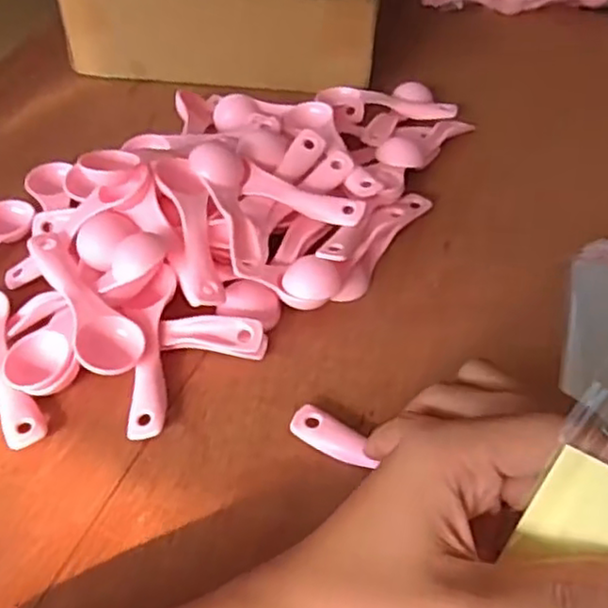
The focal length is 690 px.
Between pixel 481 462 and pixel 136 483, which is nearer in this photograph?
pixel 481 462

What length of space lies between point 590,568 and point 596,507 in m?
0.02

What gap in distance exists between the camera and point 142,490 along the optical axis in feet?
1.15

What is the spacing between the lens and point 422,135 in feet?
1.82

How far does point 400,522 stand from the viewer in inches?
8.44

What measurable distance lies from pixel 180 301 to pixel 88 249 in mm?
68

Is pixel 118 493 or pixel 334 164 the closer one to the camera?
pixel 118 493

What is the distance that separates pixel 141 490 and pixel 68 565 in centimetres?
4.7

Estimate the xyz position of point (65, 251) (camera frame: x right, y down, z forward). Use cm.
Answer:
(-14.9, -3.2, 43.6)

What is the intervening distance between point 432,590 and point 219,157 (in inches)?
13.14

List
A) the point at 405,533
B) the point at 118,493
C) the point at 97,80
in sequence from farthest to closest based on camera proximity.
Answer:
the point at 97,80 → the point at 118,493 → the point at 405,533

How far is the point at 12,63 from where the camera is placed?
0.66 meters

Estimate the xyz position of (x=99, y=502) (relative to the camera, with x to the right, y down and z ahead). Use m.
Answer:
(-0.102, 0.099, 0.346)

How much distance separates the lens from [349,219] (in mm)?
445

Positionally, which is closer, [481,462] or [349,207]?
[481,462]

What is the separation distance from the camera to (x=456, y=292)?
0.44m

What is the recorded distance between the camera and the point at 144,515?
1.121 feet

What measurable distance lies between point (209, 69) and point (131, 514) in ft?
1.40

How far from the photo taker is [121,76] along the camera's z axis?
638 mm

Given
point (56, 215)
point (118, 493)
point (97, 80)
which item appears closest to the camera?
point (118, 493)

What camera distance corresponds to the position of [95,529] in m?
0.34

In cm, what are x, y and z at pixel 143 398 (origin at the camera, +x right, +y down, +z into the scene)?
(-8.7, 5.1, 37.6)

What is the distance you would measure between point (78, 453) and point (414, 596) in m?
0.22
